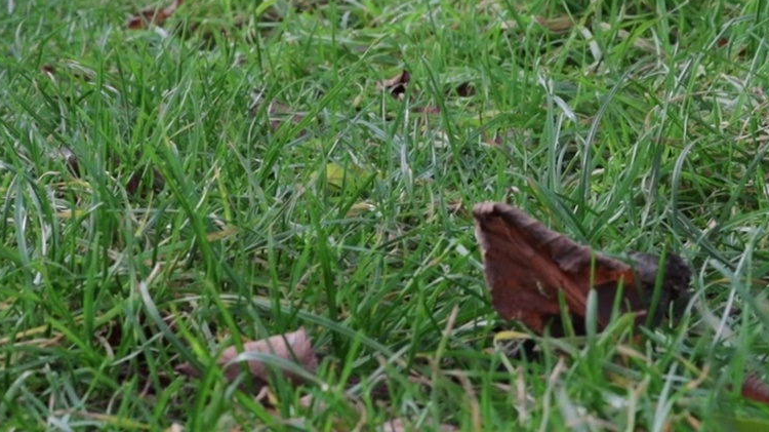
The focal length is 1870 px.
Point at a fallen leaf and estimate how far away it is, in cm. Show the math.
Position in the image: (568, 276)
Edges: (481, 252), (686, 302)
Size in the image = √((686 - 481)² + (302 - 252)²) = 211 px
True size ≈ 11.2 cm
Depth = focal length × true size / size in the image = 1870 × 11.2 / 211 = 99.3 cm
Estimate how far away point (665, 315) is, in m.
0.991
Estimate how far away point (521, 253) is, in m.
0.997
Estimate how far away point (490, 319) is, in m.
0.997
